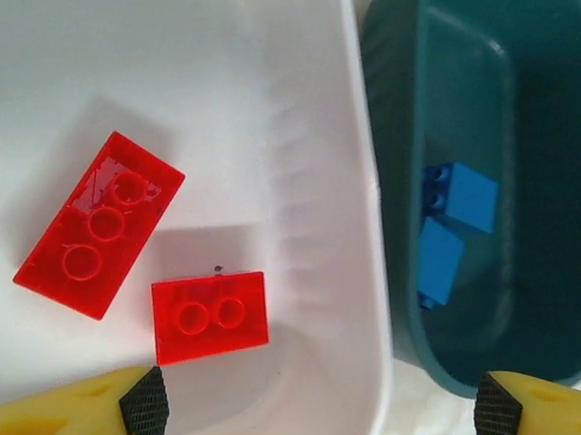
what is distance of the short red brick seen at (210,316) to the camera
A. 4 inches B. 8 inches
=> B
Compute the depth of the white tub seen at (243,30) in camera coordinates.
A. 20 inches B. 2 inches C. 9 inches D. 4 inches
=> C
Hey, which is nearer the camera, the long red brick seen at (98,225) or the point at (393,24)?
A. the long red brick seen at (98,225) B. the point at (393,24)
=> A
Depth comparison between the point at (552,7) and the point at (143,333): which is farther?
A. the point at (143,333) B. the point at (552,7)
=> B
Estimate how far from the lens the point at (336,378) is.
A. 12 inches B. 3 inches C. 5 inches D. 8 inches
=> D
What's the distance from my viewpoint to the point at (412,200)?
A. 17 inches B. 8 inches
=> B
